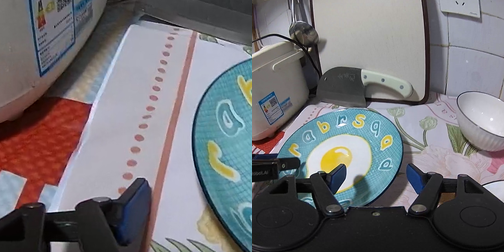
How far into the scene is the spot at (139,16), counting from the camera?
299mm.
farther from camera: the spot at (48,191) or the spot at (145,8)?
The spot at (145,8).
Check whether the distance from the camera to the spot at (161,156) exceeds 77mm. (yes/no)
Yes.
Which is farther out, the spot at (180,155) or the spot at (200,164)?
The spot at (180,155).
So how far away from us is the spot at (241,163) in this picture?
177mm.
